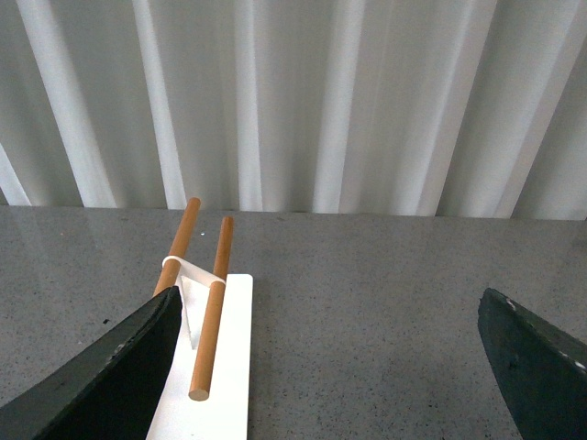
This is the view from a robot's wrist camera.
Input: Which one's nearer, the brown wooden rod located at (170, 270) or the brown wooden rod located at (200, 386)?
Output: The brown wooden rod located at (200, 386).
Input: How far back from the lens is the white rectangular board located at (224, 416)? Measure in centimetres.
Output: 35 centimeters.
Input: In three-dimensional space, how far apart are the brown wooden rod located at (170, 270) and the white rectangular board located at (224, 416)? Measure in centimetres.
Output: 15 centimeters.
